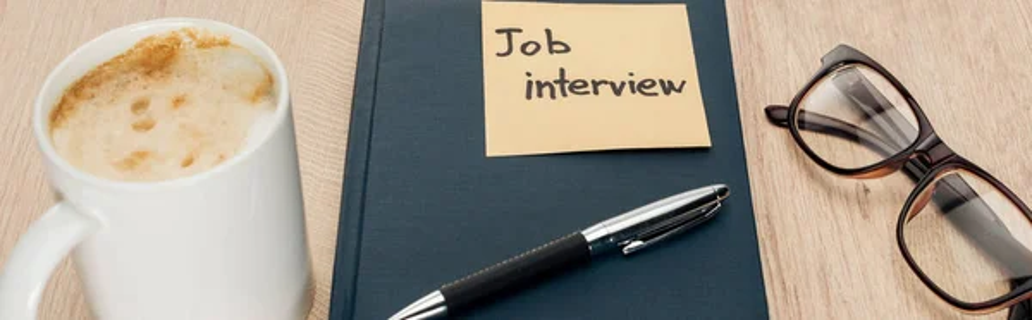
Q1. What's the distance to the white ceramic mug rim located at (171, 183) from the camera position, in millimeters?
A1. 494 mm.

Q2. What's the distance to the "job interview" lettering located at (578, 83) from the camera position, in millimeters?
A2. 686 mm.

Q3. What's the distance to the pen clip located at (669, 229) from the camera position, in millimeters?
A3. 628 mm.

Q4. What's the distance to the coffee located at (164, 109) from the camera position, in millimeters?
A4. 533 mm.

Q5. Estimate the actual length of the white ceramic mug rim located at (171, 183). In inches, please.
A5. 2.9 in.

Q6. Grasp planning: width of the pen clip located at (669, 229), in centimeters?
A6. 0.5 cm.

